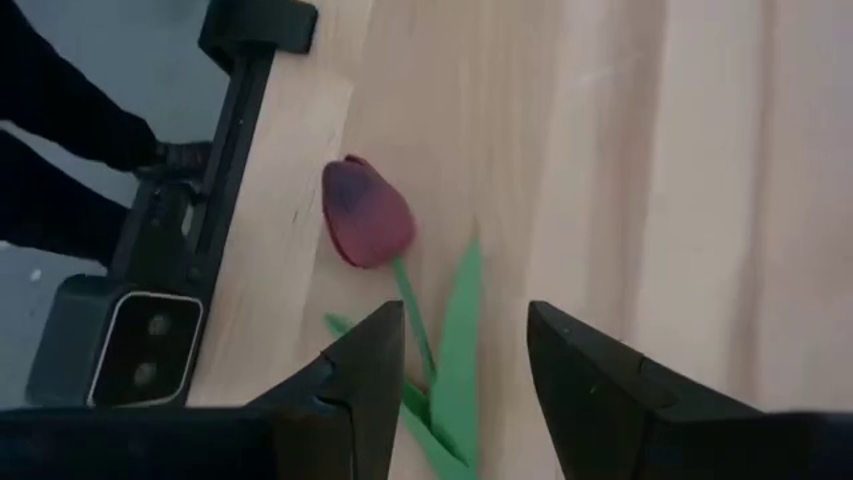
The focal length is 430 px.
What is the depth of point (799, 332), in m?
0.166
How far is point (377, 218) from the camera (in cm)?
16.7
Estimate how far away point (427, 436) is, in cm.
17.1
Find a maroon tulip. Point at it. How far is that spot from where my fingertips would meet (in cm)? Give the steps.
Where the fingertips would meet: pixel (470, 315), depth ≈ 10.9 cm
Maroon tulip: pixel (367, 216), depth ≈ 16.6 cm
Ahead = object depth − fingertip depth = 16.6 − 10.9 = 5.7 cm
Right of the fingertips ≈ -3.4 cm
Down from the fingertips ≈ -2.8 cm
Distance = √(ahead² + right² + down²) = √(5.7² + (-3.4)² + (-2.8)²) = 7.2 cm
